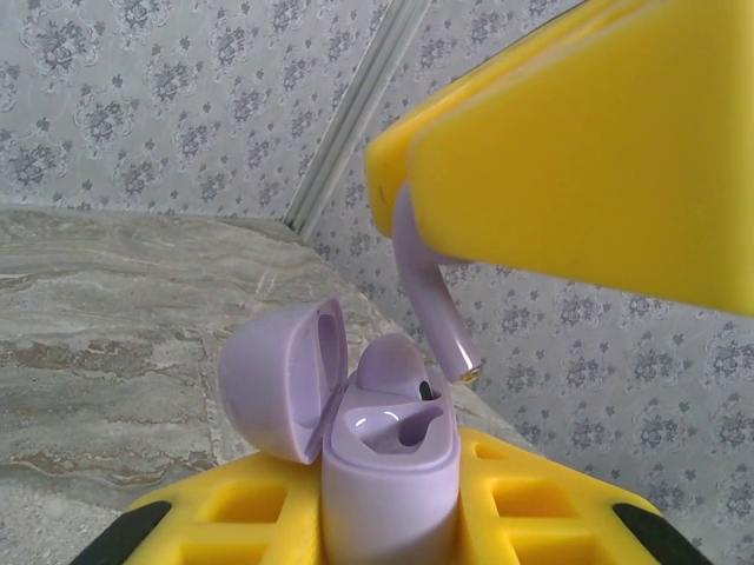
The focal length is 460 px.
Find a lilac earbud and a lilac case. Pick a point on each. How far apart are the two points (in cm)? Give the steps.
Lilac earbud: pixel (430, 300), depth ≈ 6.9 cm
Lilac case: pixel (389, 472), depth ≈ 5.9 cm
Difference in the image plane ≈ 2.3 cm
Depth difference = 6.9 - 5.9 = 1.0 cm
Distance = √(difference in the image plane² + depth difference²) = √(2.3² + 1.0²) = 2.5 cm
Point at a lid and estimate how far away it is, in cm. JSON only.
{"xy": [284, 377], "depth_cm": 6.0}
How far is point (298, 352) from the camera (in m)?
0.070
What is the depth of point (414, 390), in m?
0.084
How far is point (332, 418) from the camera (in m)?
0.074
